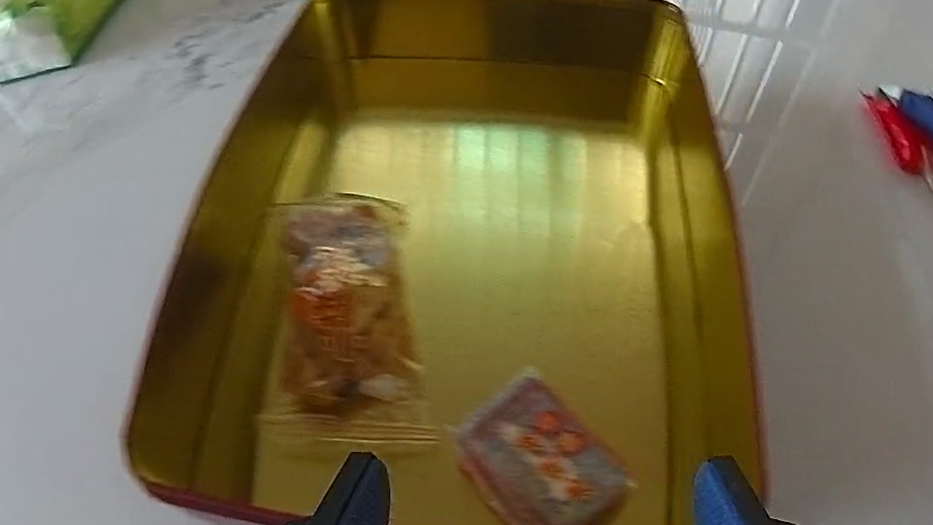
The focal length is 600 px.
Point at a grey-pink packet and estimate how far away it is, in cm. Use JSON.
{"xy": [545, 462], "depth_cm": 16.7}
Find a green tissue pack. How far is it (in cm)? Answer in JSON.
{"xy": [62, 3], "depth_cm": 26.6}
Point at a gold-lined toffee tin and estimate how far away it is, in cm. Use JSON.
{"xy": [720, 193], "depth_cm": 19.4}
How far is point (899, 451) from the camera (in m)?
0.199
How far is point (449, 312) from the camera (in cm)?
21.8
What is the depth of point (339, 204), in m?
0.218
